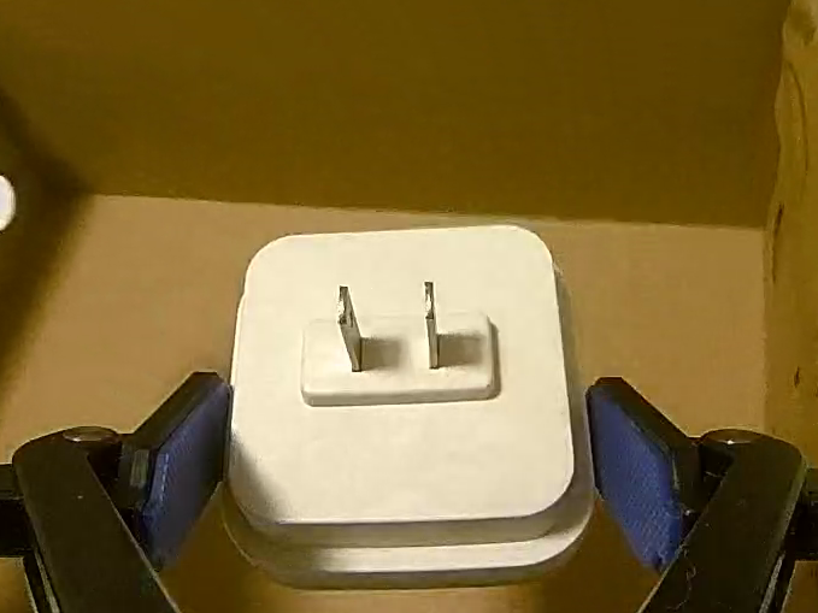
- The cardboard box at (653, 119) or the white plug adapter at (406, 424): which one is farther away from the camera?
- the cardboard box
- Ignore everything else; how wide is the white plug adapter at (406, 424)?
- 5.2 cm
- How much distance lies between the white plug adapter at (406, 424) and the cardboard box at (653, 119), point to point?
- 20.0 cm
